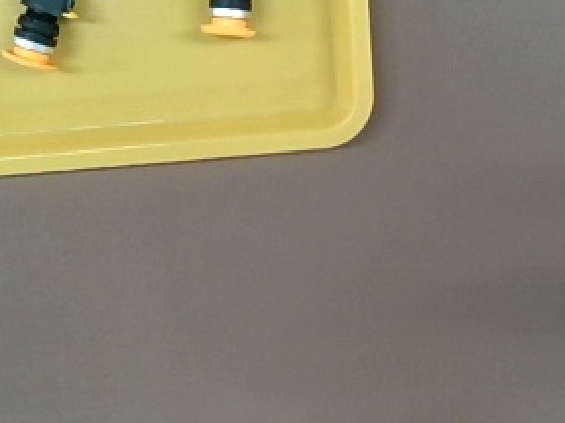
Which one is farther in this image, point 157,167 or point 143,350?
point 143,350

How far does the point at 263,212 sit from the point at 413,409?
0.21m

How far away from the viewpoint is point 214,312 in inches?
25.01

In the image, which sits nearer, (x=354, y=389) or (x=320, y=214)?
(x=320, y=214)

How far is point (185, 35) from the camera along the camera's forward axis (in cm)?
58.0

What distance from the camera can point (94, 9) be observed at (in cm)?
57.6

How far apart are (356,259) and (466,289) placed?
0.304 ft

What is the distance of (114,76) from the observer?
58.8 cm

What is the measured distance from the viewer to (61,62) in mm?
586

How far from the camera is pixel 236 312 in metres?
0.64

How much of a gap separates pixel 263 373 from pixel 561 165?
0.29 meters

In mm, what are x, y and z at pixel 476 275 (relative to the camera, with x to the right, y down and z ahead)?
(155, 51, 624)

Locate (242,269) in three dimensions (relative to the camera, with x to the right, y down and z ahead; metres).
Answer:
(-0.031, 0.046, 0.625)

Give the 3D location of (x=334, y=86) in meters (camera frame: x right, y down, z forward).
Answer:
(0.039, -0.093, 0.588)

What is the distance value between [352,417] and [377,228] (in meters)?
0.17

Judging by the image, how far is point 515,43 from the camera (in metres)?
0.58

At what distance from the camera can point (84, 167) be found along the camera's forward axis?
582 millimetres

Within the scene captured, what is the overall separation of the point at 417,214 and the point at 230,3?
0.701 feet

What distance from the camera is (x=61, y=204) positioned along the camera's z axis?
61.4cm

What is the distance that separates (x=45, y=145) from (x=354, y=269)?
0.832 ft

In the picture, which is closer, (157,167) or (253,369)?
(157,167)
